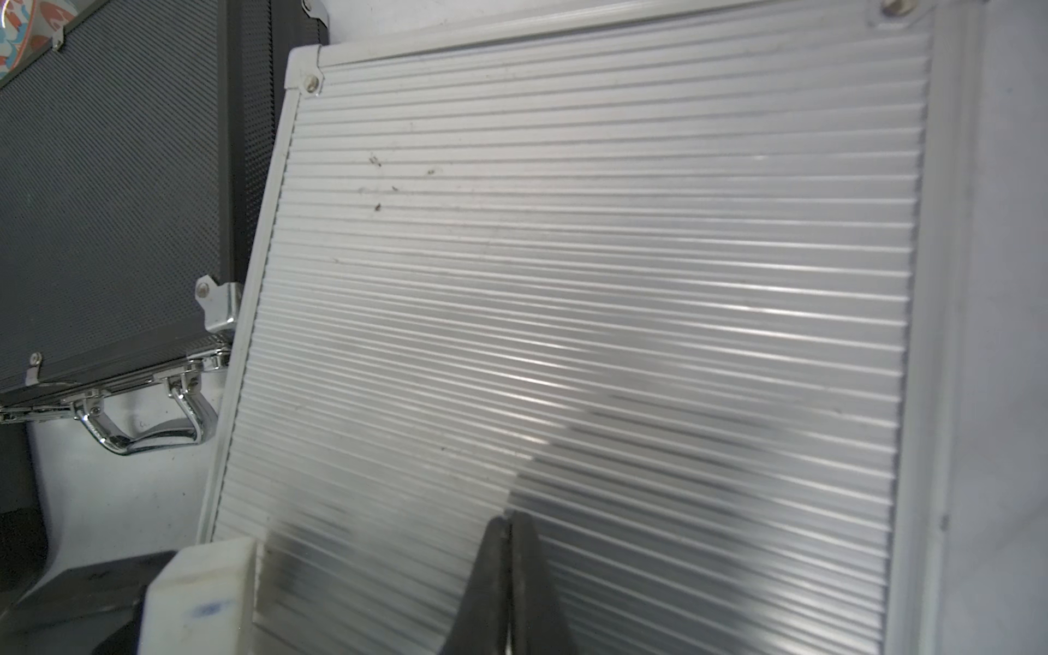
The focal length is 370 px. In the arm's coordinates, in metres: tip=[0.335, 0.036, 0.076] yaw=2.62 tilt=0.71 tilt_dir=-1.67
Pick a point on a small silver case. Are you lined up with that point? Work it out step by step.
Small silver case: pixel (566, 256)
Going straight down, the gripper lands at: (521, 528)
Offset right in the image ≈ 0.014 m
Offset up in the image ≈ 0.069 m
Image right, in the arm's axes = (cos(yaw), sin(yaw)) = (cos(2.62), sin(2.62)) = (-0.867, 0.498)
Image up, in the arm's axes = (-sin(yaw), cos(yaw)) = (-0.498, -0.867)
Move = offset right · image right + offset up · image up = 0.014 · (-0.867, 0.498) + 0.069 · (-0.498, -0.867) = (-0.046, -0.053) m
Target = tip + move = (0.335, 0.036) + (-0.046, -0.053) = (0.289, -0.017) m
Length of the move = √((-0.046)² + (-0.053)²) = 0.070 m
Lined up (within 0.02 m)? 0.070 ≥ 0.02, so no
